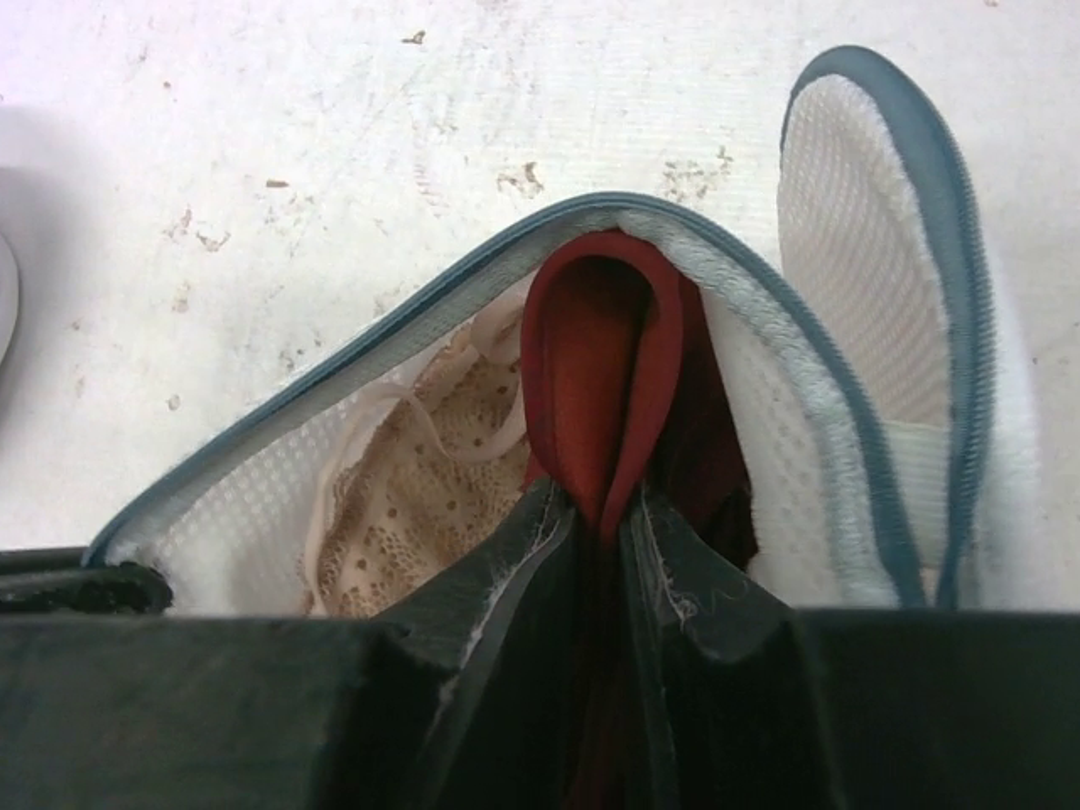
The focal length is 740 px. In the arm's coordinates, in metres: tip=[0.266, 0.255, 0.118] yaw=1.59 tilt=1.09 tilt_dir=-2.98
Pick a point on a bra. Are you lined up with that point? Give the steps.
Bra: at (603, 363)
Where the gripper would land if lowered straight down: (595, 493)
Gap right in the image: about 0.008 m
Gap up in the image: about 0.021 m
Image right, in the arm's axes = (cos(yaw), sin(yaw)) = (cos(1.59), sin(1.59)) = (-0.019, 1.000)
Image up, in the arm's axes = (-sin(yaw), cos(yaw)) = (-1.000, -0.019)
Move = gap right * image right + gap up * image up = 0.008 * (-0.019, 1.000) + 0.021 * (-1.000, -0.019) = (-0.021, 0.008) m
New position = tip + move = (0.266, 0.255) + (-0.021, 0.008) = (0.245, 0.263) m
Length of the move = sqrt((-0.021)^2 + 0.008^2) = 0.022 m
Lined up (within 0.02 m)? 0.022 >= 0.02, so no
